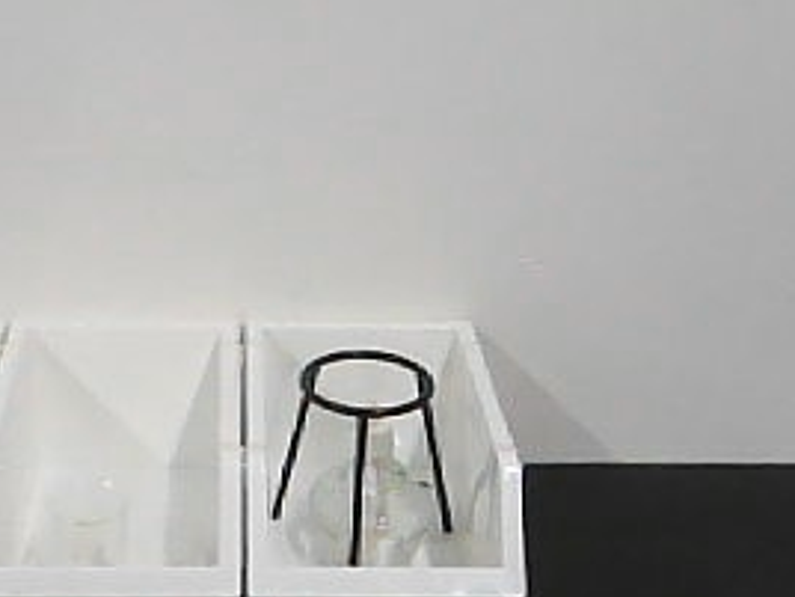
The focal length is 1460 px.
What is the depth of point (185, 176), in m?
0.949
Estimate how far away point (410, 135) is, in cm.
93.6
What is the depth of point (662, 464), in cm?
103.2
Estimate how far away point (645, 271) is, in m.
0.974
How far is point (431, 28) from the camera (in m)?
0.911
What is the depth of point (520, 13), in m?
0.907
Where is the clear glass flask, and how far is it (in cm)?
(398, 533), 91.1 cm
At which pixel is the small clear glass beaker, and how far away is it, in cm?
(90, 506), 96.9 cm
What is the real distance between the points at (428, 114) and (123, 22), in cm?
20.1
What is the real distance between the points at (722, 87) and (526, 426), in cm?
26.0
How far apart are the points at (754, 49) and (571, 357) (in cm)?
23.1
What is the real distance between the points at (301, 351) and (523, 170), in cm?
18.9
